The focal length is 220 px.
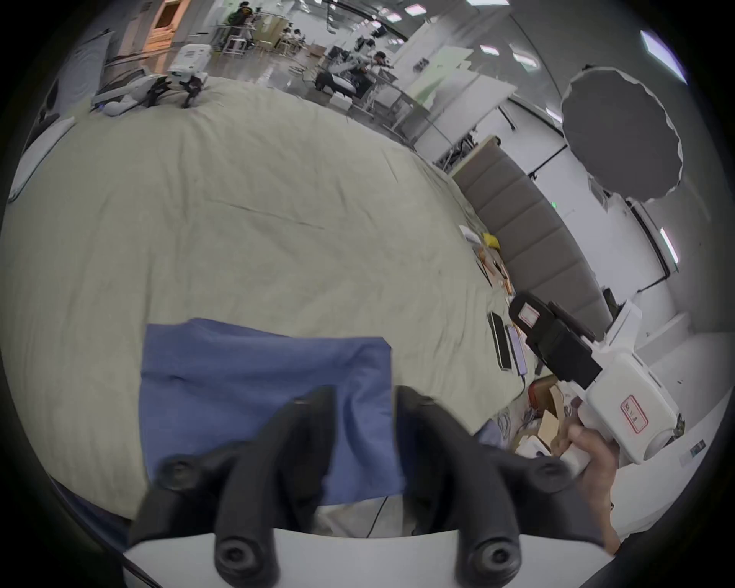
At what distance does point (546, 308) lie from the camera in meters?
0.181

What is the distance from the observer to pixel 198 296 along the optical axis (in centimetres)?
17.0

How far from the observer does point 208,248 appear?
195 millimetres

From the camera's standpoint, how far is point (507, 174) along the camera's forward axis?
0.819 metres

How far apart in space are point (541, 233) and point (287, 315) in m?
0.992

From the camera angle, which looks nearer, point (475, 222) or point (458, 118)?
point (475, 222)

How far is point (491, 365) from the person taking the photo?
42.5cm

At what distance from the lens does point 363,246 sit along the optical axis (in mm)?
344

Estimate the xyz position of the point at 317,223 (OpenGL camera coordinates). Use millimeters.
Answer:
(-75, 108, -310)

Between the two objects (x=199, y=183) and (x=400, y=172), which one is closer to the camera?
(x=199, y=183)

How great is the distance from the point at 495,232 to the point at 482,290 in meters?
0.517

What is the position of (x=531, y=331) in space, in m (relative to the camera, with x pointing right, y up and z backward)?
(0.180, -0.041, -0.193)

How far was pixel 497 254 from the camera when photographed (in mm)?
852

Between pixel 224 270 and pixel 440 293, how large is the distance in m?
0.367

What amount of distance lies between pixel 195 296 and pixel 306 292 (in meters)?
0.123

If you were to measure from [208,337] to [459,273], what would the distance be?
523 mm

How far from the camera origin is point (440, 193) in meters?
0.767

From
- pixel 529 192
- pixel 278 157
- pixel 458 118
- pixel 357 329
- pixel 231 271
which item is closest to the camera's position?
pixel 231 271

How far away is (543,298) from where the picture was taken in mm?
699

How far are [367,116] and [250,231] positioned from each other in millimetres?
3827

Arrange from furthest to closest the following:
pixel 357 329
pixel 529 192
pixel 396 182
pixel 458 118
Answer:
pixel 458 118
pixel 529 192
pixel 396 182
pixel 357 329

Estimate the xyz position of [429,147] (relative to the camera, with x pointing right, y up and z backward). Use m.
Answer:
(0.874, 2.079, -2.537)

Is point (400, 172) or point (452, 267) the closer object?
point (452, 267)
